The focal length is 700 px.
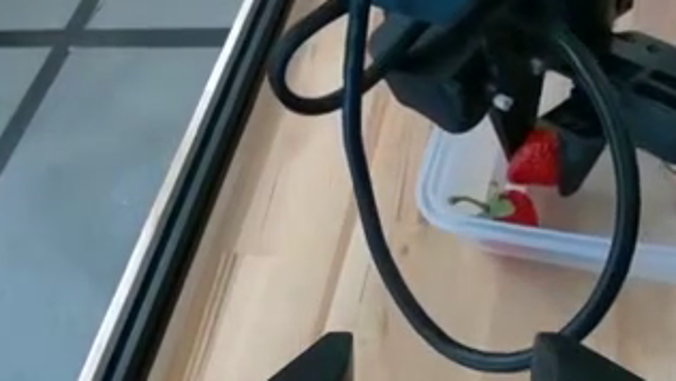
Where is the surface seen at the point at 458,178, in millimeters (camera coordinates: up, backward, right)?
(6, -398, 70)

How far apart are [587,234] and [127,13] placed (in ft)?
6.616

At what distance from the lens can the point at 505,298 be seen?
34.7 cm

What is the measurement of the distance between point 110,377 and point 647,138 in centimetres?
29.4

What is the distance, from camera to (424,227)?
0.385 metres

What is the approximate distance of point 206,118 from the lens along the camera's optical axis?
472 millimetres

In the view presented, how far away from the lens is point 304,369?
0.291ft

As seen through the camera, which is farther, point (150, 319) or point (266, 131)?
point (266, 131)

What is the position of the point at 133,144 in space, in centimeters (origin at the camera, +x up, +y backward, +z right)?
(11.2, -181.5, -51.4)

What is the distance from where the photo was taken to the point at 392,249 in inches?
15.09

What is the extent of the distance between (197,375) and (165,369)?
0.021 metres

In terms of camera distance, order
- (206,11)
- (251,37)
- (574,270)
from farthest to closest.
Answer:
(206,11), (251,37), (574,270)

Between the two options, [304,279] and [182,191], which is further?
[182,191]

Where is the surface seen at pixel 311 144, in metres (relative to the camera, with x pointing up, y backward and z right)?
(0.028, -0.445, -0.016)

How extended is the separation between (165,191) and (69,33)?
1.916 m

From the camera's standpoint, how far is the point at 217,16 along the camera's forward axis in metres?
2.009

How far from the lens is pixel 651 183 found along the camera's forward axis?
357 mm

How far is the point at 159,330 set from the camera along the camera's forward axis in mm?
395

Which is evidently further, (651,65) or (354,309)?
(354,309)

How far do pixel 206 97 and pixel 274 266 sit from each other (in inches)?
5.65

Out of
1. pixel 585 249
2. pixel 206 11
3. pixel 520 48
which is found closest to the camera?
pixel 520 48

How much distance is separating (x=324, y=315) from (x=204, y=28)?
5.694 feet

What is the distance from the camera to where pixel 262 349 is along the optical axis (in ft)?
1.226
